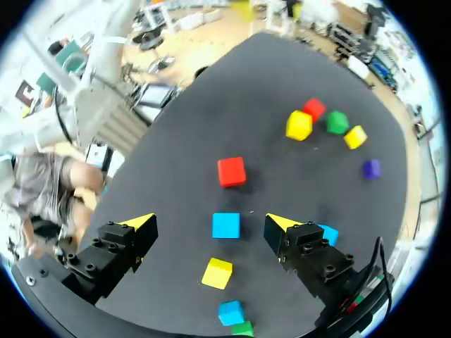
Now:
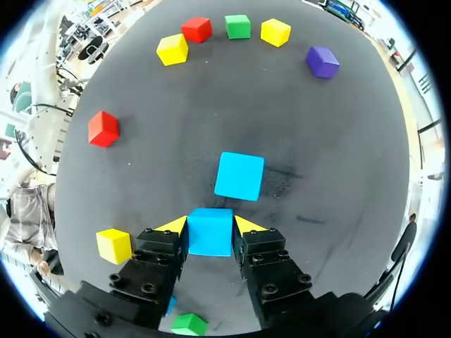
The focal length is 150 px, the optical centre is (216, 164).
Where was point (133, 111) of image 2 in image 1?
[258, 166]
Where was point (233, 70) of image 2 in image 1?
[327, 164]
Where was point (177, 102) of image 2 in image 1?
[294, 176]
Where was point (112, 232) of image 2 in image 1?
[219, 262]
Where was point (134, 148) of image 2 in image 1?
[256, 200]
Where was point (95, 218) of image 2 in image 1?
[184, 243]
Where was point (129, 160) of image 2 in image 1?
[250, 207]
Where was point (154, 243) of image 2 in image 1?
on the gripper
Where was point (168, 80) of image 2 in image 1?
[288, 152]
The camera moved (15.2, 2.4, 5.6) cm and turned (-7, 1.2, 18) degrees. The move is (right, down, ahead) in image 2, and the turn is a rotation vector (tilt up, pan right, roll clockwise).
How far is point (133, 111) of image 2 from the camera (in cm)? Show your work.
Same point in image 1: (258, 166)
Lens distortion: too large to triangulate
Depth ≈ 15.5 cm
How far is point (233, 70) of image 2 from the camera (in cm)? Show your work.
Same point in image 1: (327, 164)
Lens distortion: too large to triangulate
Depth ≈ 14.3 cm
